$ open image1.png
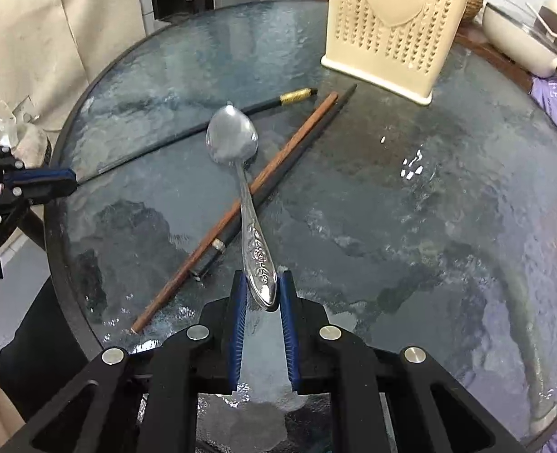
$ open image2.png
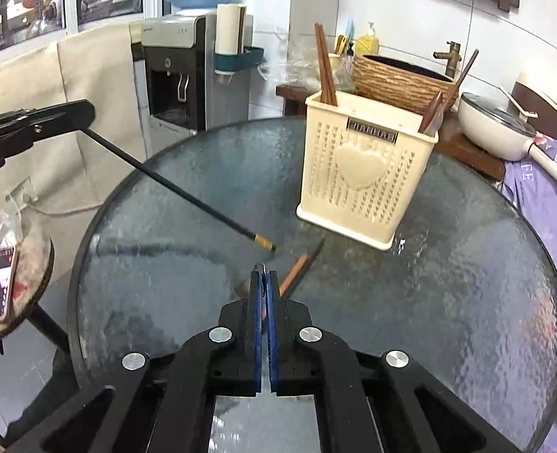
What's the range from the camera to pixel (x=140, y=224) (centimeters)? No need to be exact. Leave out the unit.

34

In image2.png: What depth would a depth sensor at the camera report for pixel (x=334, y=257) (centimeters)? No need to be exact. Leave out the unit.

33

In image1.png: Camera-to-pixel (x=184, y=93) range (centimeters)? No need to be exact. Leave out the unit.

24

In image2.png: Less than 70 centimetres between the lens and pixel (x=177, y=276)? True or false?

true

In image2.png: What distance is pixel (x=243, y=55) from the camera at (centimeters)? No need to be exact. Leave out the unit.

77

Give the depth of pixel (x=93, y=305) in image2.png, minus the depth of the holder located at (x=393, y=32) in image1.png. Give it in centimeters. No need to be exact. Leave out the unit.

3

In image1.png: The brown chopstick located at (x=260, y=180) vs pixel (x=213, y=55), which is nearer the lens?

brown chopstick located at (x=260, y=180)

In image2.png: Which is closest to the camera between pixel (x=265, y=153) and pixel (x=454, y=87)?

pixel (x=454, y=87)

